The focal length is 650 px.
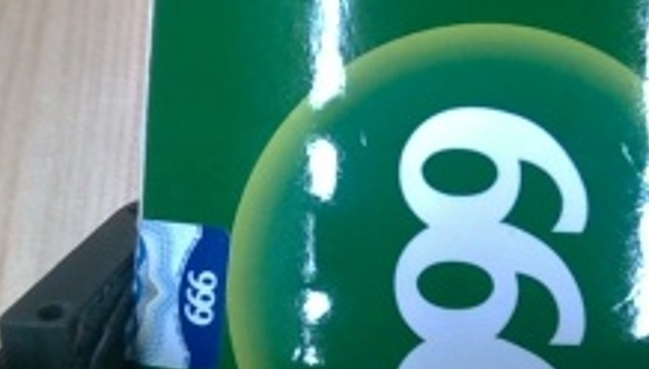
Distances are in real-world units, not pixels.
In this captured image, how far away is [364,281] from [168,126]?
0.027 metres

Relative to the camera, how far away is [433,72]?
0.070 m

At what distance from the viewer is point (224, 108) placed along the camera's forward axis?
0.238 feet

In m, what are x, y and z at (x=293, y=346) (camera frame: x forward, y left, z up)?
(0.071, 0.003, -0.018)

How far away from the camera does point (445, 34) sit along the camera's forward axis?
7.0cm

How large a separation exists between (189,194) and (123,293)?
14mm

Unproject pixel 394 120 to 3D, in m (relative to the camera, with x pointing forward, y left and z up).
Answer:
(0.071, -0.008, 0.007)

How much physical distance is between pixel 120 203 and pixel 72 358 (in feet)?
0.307

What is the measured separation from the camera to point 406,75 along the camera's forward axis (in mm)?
71

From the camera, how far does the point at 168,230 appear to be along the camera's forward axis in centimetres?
7.3

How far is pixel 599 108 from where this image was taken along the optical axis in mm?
68

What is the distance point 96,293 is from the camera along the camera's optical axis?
0.071m

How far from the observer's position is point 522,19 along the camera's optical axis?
7.0cm

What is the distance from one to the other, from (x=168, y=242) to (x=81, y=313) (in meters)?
0.011

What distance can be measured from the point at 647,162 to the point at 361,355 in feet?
0.124

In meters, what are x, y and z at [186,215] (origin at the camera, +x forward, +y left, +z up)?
(0.073, 0.015, -0.003)

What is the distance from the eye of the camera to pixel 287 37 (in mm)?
72

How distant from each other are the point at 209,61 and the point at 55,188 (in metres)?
0.100
